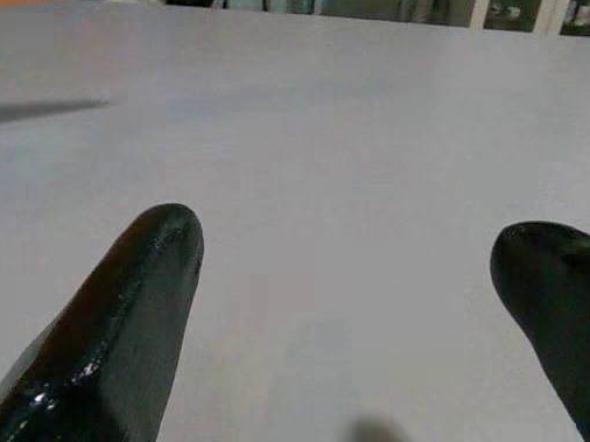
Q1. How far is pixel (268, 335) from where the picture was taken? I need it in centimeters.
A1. approx. 15.3 cm

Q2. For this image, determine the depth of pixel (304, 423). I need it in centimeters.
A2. approx. 12.8 cm

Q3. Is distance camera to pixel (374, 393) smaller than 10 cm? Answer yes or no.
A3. no

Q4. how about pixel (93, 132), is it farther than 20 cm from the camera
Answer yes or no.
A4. yes

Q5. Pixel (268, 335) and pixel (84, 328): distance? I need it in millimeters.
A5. approx. 94 mm

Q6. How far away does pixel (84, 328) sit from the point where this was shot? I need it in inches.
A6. approx. 2.5 in

